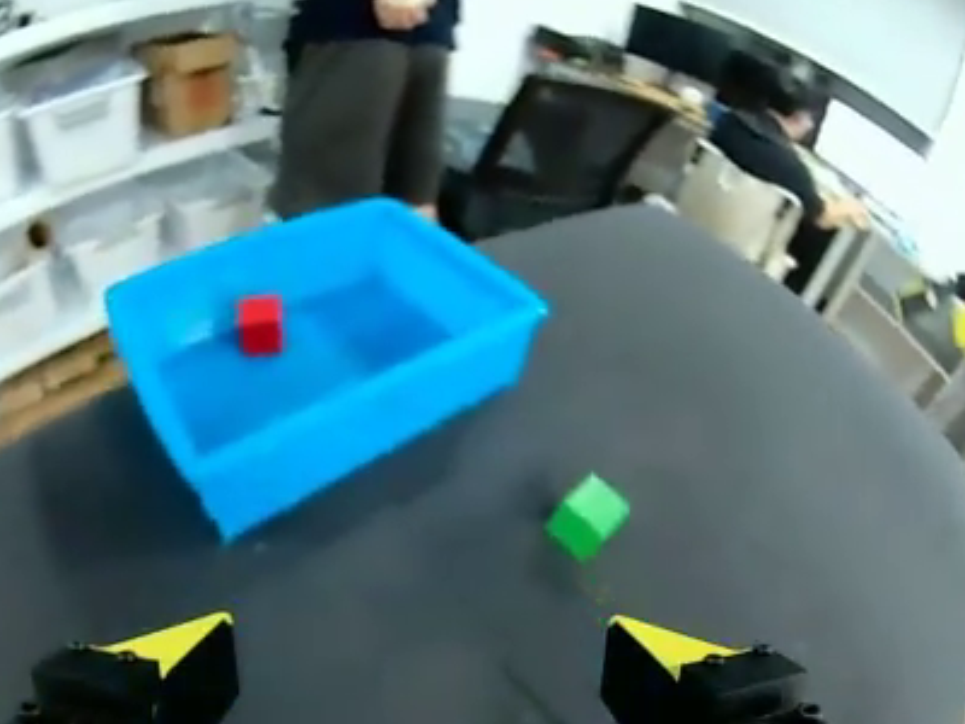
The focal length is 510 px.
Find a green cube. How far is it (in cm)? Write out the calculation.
Position in the image: (594, 510)
Edges: (563, 544), (612, 491)
Size in the image = sqrt((612 - 563)**2 + (544 - 491)**2) = 72 px
True size ~ 4.0 cm
Depth = focal length * true size / size in the image = 510 * 4.0 / 72 = 28.3 cm
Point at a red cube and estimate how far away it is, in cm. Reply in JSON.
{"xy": [261, 322], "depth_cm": 31.5}
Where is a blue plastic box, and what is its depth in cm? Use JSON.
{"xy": [406, 327], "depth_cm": 37.4}
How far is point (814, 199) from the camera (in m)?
1.213
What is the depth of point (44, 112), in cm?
68.2
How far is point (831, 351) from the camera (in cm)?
49.2
